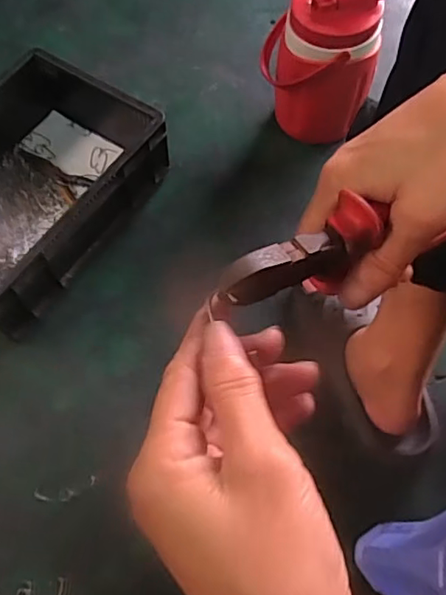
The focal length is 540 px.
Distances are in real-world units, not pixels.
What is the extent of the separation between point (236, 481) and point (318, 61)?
1.948 feet

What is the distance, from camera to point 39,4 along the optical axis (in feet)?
2.95

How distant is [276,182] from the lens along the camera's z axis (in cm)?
77.7

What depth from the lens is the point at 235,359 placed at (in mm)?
210

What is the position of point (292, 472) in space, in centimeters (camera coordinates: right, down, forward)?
(2.0, 5.4, 18.2)

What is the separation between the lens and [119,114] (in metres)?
0.80

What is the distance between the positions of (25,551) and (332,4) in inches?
27.33

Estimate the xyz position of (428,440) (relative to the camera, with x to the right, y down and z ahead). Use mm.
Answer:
(200, 137, 582)

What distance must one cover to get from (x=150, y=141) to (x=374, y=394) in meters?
0.40

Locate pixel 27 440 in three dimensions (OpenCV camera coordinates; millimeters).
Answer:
(-229, 159, 623)

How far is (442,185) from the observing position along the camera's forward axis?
227 mm

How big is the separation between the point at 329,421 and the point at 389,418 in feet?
0.32

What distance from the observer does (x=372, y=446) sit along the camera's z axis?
0.58m

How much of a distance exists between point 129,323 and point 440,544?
1.271 feet

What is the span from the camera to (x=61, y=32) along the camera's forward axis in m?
0.87

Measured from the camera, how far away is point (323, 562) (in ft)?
0.56

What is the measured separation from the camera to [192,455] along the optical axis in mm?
194
